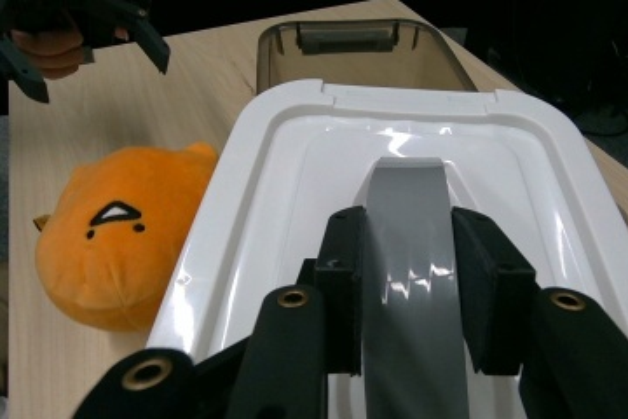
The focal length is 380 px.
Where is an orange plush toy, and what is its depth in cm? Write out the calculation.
Position in the image: (116, 226)
Endpoints: (78, 321), (147, 148)
Apparent size = √((147 − 78)² + (321 − 148)²) = 186 px
True size ≈ 12.0 cm
Distance from the camera = focal length × true size / apparent size = 380 × 12.0 / 186 = 24.5 cm
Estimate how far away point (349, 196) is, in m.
0.175
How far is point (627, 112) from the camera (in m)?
1.769
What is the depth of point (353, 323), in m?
0.073
